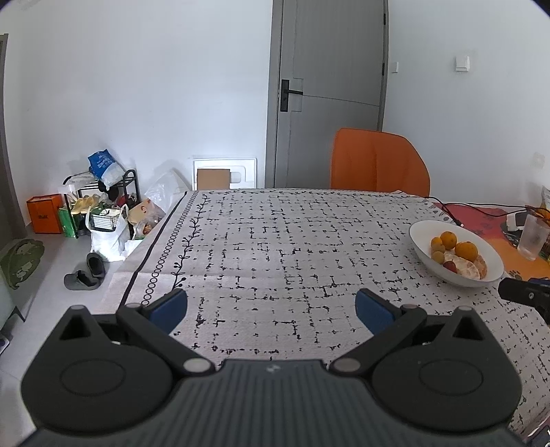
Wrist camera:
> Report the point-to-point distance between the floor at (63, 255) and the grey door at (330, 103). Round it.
2.3 meters.
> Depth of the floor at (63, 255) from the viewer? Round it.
1.5 meters.
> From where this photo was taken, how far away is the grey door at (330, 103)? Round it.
1.6 meters.
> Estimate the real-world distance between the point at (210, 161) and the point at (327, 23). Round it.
1.3 meters.
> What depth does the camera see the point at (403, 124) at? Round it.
1.5 meters.
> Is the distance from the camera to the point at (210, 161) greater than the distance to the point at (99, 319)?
Yes.
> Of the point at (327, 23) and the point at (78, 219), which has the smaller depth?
The point at (327, 23).
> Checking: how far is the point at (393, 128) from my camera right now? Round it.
1.6 meters.
